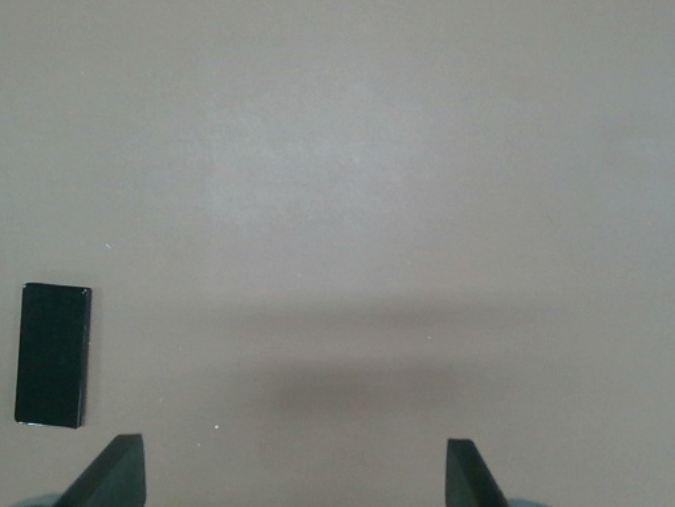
- Could you estimate how far the phone at (52, 356) is from the camera?
- Roughly 557 mm
- I'd like the distance from the camera to the spot at pixel (74, 163).
- Roughly 550 mm
- Less than 330 mm between the lens and the spot at pixel (204, 421)?
- No
- What distance separates the spot at pixel (11, 194) from the camera?
- Roughly 552 mm
- How far away from the viewer does the spot at pixel (602, 227) sit?
- Roughly 564 mm
